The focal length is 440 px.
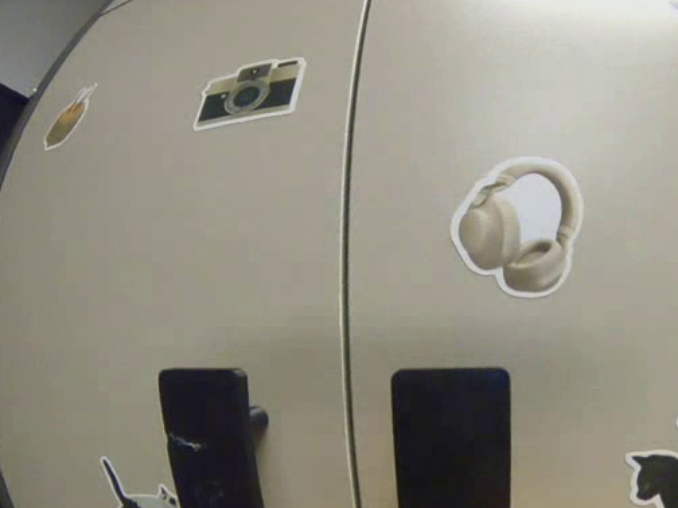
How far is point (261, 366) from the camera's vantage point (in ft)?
0.470

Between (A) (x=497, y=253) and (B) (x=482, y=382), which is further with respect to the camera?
(A) (x=497, y=253)

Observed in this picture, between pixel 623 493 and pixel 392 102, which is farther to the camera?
pixel 392 102

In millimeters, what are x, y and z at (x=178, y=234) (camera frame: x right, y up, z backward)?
(-65, 12, -167)

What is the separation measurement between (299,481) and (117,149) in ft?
0.621

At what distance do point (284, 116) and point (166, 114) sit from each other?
0.068 m

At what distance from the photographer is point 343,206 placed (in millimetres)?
149

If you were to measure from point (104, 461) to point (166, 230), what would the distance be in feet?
0.386

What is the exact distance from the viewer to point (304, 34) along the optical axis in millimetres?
180

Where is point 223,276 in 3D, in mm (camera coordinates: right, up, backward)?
(-43, -7, -156)

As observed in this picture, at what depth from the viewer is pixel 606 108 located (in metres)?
0.135

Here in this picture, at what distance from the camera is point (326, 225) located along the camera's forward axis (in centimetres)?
14.8

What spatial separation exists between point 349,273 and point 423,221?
0.102 feet

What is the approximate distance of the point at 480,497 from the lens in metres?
0.088

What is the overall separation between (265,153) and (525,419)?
0.144m

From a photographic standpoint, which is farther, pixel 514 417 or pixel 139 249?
pixel 139 249

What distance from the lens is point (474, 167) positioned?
0.460ft

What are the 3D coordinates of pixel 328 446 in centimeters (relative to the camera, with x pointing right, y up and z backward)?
(-0.6, -7.1, -13.0)

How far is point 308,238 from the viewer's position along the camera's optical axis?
14.9cm

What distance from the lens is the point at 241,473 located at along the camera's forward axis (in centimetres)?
10.1

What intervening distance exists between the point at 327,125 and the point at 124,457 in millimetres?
173
